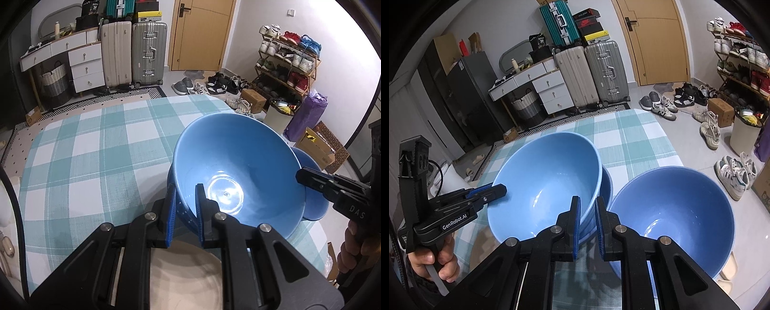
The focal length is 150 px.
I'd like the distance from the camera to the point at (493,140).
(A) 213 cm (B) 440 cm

(A)

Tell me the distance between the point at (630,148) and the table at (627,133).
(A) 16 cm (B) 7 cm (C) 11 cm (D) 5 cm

(B)

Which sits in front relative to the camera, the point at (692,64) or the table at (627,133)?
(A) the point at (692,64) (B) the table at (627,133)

(B)

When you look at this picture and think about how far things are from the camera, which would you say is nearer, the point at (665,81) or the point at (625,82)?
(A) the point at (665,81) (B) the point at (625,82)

(B)

